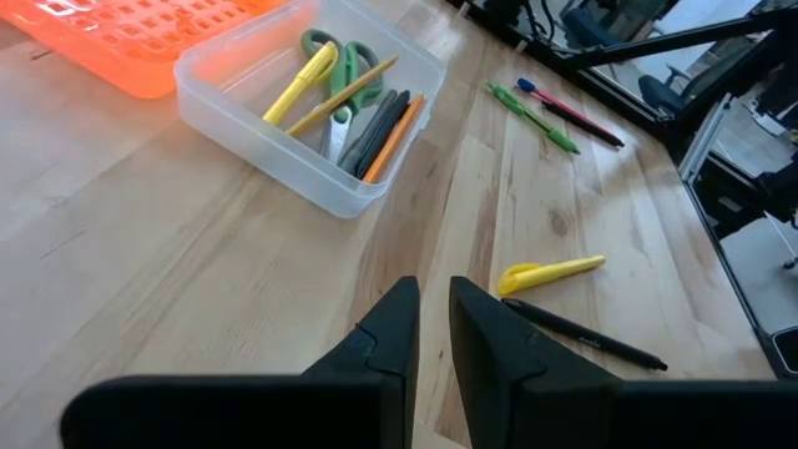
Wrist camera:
If a horizontal line swept up the image from its bottom edge, which would it touch first, the green-handled scissors located at column 344, row 74 or the black pen located at column 566, row 329?
the black pen
Would you disagree or agree with calling it a mistake to say the green-handled scissors located at column 344, row 74 is left of the gripper from the camera's view?
disagree
Would a rightward swipe starting at the yellow marker located at column 525, row 275, as seen by the camera, head toward the green-handled scissors located at column 344, row 74?
no
If y increases upward from the bottom of the image, is the y of the green-handled scissors located at column 344, row 74 minus the y of the black pen located at column 566, row 329 negative or positive?
positive
A hand reaching in from which edge of the photo is less likely to knock the orange tray located at column 126, row 38, right or left?
right
